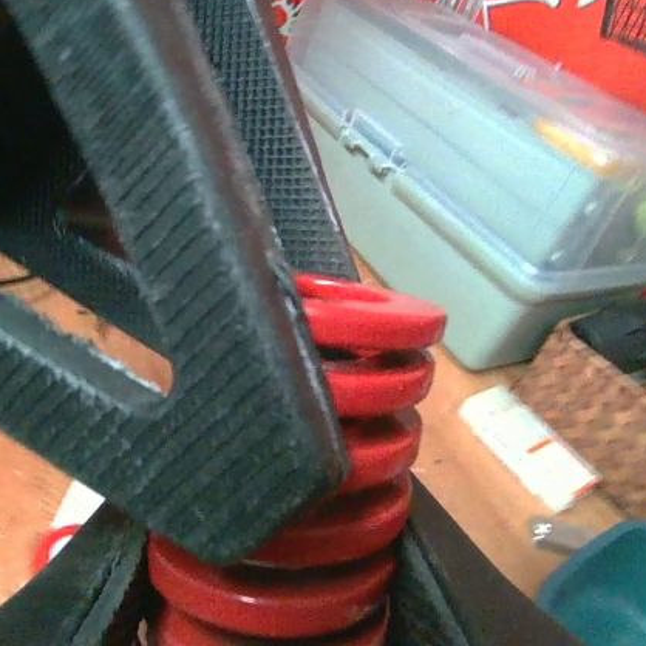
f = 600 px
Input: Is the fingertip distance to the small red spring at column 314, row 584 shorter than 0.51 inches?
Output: No
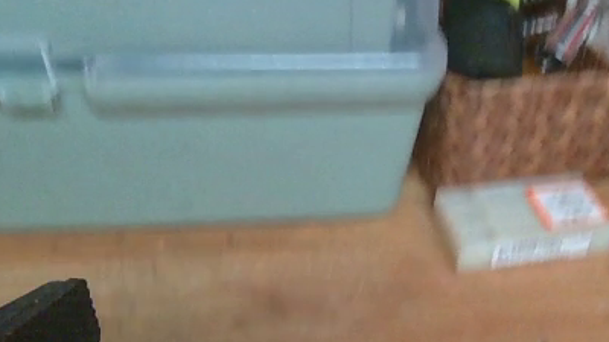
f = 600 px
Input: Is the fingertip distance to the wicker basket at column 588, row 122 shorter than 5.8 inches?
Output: No
